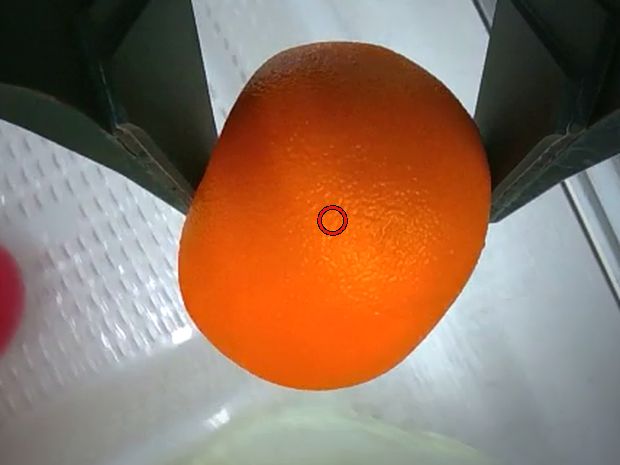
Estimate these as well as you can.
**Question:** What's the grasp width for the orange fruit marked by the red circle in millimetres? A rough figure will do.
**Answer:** 56

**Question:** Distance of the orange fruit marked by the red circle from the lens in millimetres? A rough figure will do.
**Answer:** 99

